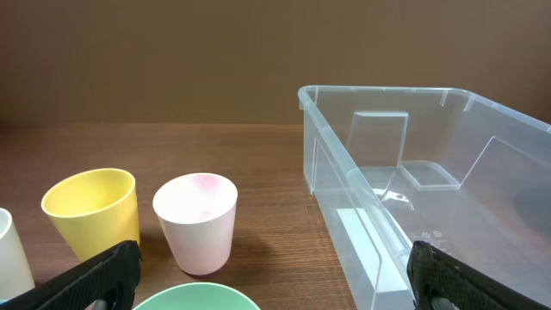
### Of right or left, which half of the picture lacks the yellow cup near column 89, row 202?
right

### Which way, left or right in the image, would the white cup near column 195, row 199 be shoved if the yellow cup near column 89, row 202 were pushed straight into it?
right

